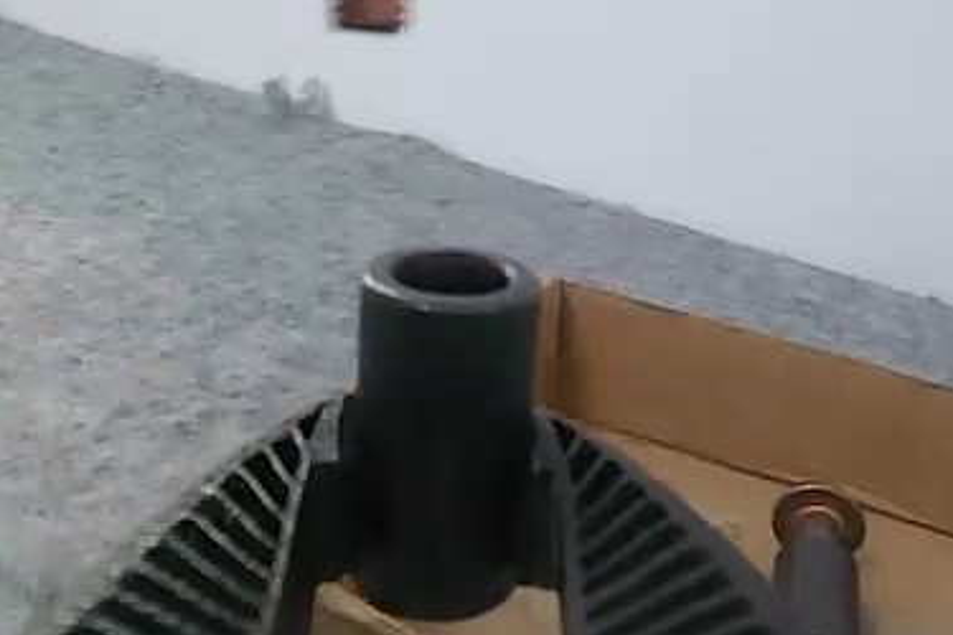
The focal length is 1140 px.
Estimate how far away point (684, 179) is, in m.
0.440
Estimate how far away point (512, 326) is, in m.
0.113
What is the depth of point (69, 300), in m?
0.340
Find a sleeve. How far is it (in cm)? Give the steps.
Position in the image: (443, 415)
Endpoints: (438, 247), (441, 618)
Apparent size = √((441 − 438)² + (618 − 247)²) = 371 px
True size ≈ 3.8 cm
Distance = focal length × true size / apparent size = 1140 × 3.8 / 371 = 11.7 cm
